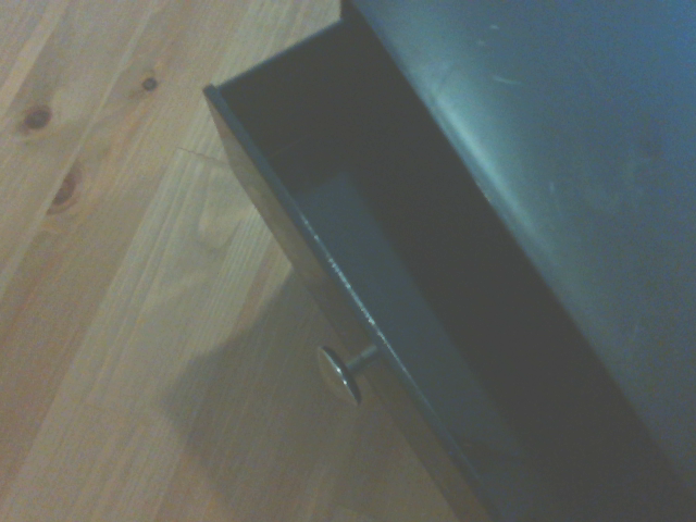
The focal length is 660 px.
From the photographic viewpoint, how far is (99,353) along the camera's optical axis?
31.4cm

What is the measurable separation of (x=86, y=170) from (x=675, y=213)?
11.03 inches

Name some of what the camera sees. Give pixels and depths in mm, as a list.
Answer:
- top drawer (370,282): 250 mm

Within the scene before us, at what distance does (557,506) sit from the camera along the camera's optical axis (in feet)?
0.784

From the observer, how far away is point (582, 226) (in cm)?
16.3

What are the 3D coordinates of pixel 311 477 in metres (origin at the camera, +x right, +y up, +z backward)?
(-0.015, -0.094, -0.297)

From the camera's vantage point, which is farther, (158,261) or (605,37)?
(158,261)

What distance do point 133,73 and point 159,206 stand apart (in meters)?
0.079

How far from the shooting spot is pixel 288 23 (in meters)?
0.366

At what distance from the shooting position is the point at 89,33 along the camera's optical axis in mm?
365

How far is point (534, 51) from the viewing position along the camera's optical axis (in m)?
0.173

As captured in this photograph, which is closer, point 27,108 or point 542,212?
point 542,212

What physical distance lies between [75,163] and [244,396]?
0.493ft

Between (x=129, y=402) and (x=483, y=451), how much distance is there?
0.537 feet

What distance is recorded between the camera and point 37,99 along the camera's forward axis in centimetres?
35.3

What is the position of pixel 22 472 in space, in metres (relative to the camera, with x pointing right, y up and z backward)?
(-0.145, -0.092, -0.298)

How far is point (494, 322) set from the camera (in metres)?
0.247

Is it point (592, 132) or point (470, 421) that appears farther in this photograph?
point (470, 421)
